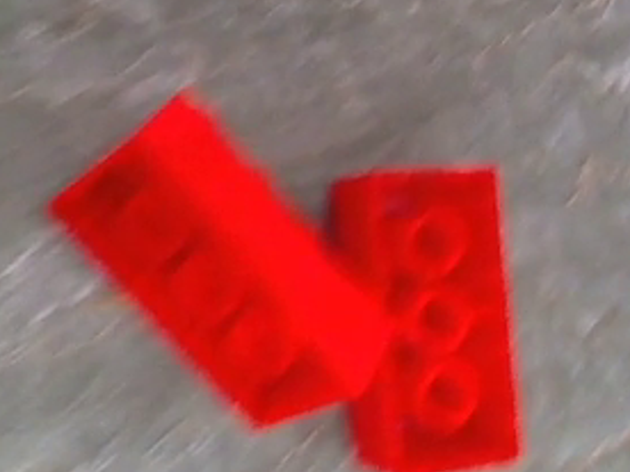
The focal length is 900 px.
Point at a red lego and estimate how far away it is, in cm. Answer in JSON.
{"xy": [186, 224], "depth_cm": 16.1}
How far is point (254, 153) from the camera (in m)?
0.20
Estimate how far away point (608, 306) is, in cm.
23.1
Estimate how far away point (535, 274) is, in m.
0.22
